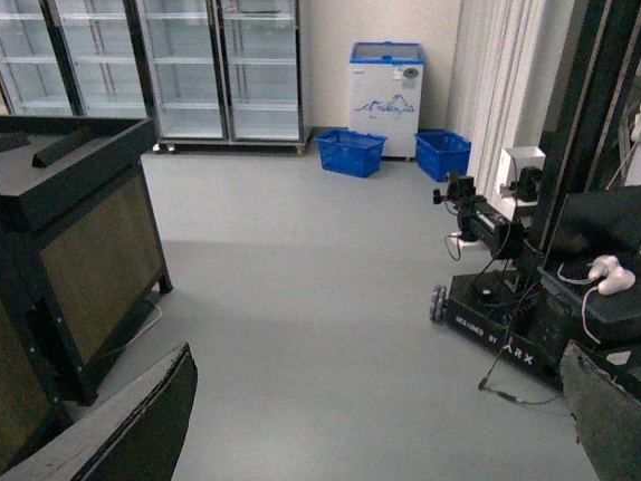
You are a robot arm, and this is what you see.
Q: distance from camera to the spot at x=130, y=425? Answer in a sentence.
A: I'd say 0.074 m.
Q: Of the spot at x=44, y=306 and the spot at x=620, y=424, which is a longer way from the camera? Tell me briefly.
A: Looks like the spot at x=44, y=306.
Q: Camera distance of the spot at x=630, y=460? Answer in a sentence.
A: It's 0.077 m away.
